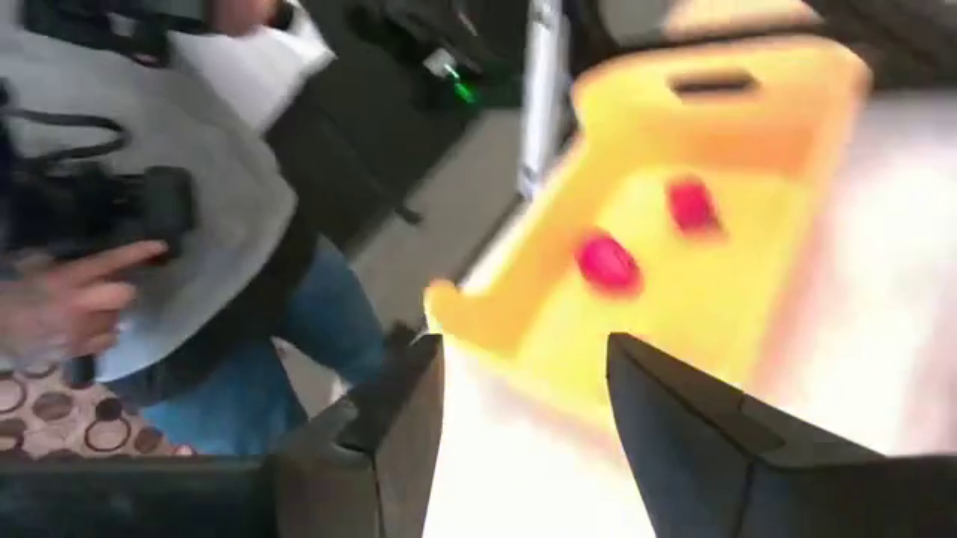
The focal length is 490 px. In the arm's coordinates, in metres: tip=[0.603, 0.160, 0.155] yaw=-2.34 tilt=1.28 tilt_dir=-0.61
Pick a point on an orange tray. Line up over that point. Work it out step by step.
Orange tray: at (752, 135)
Going straight down, the gripper lands: below the image
Gap right in the image ≈ 0.110 m
Gap up in the image ≈ 0.174 m
Image right, in the arm's axes = (cos(yaw), sin(yaw)) = (cos(-2.34), sin(-2.34)) = (-0.696, -0.718)
Image up, in the arm's axes = (-sin(yaw), cos(yaw)) = (0.718, -0.696)
Move = gap right × image right + gap up × image up = 0.110 × (-0.696, -0.718) + 0.174 × (0.718, -0.696) = (0.048, -0.200) m
Target = tip + move = (0.603, 0.160) + (0.048, -0.200) = (0.651, -0.040) m
Distance to move = √(0.048² + (-0.200)²) = 0.206 m
Lined up before moving (within 0.02 m)? 0.206 ≥ 0.02, so no
